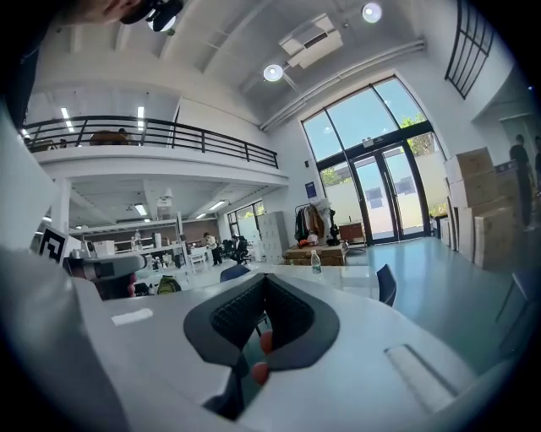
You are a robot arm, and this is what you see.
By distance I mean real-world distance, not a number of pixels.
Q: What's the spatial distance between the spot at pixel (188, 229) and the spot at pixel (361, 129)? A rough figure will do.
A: 7.8 m
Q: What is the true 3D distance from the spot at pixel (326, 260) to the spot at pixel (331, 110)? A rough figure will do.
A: 4.2 m
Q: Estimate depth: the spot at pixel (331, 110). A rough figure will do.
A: 3.1 m
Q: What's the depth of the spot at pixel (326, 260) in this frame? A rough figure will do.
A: 2.2 m
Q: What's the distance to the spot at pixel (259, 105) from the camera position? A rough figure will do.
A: 4.0 m
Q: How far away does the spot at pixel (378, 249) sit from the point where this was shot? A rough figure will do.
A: 2.4 m
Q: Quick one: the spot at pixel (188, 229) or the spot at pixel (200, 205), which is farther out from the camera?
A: the spot at pixel (188, 229)
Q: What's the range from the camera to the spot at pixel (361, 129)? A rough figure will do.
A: 2.7 m
